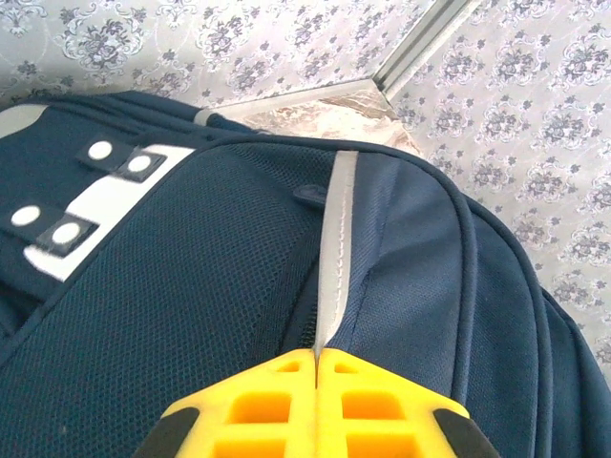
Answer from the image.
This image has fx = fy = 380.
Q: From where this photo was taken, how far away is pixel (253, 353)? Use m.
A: Roughly 0.122m.
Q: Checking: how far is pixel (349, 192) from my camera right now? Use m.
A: 0.125m, roughly.
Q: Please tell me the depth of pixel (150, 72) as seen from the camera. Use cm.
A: The camera is 36.2cm from pixel (150, 72).
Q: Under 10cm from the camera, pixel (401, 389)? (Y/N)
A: Y
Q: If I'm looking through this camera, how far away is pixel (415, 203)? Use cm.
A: It's roughly 14.9cm from the lens.
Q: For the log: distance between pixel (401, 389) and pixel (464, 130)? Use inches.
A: It's about 25.4in.
